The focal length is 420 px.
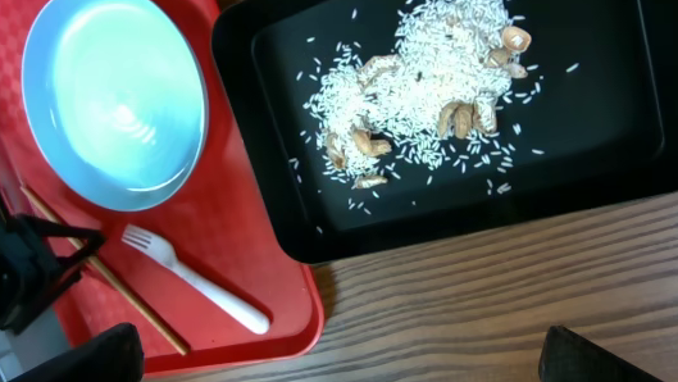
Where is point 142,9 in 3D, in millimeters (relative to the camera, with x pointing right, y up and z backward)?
(-154, 143, -326)

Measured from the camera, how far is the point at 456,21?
26.8 centimetres

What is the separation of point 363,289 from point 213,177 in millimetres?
157

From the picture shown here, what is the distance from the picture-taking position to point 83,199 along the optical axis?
1.316 ft

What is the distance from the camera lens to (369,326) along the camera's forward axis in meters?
0.35

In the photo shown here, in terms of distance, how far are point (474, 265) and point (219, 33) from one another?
0.25 m

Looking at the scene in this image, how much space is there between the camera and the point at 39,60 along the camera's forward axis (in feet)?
1.19

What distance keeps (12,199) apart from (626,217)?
0.54m

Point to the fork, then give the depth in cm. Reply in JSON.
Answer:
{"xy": [190, 277], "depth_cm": 37.8}

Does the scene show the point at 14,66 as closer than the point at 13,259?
No

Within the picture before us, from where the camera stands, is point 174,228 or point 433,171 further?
point 174,228

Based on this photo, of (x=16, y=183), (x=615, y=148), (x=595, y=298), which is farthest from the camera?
(x=16, y=183)

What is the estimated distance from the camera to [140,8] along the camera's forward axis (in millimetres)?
326

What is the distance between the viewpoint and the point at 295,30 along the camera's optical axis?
30.2 centimetres

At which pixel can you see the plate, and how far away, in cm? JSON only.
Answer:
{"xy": [114, 91], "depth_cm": 35.8}

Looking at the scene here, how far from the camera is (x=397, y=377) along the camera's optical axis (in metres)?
0.35

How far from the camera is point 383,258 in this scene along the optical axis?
0.33m

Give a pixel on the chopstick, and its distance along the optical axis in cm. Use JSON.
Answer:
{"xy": [128, 295], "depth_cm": 41.0}

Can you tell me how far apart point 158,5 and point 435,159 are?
24.8 cm

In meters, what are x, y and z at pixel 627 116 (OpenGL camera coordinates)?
(0.180, 0.047, -0.256)
